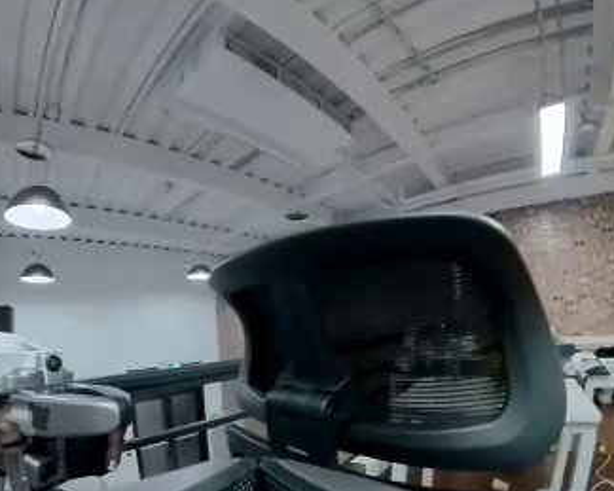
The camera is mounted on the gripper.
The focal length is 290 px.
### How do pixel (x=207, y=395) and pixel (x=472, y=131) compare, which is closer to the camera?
pixel (x=472, y=131)

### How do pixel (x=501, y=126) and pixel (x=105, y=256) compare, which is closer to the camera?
pixel (x=501, y=126)

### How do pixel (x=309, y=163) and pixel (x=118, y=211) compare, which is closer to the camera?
pixel (x=309, y=163)

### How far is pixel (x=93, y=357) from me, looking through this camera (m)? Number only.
4.43

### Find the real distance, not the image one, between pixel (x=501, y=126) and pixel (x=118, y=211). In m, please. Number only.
5.24

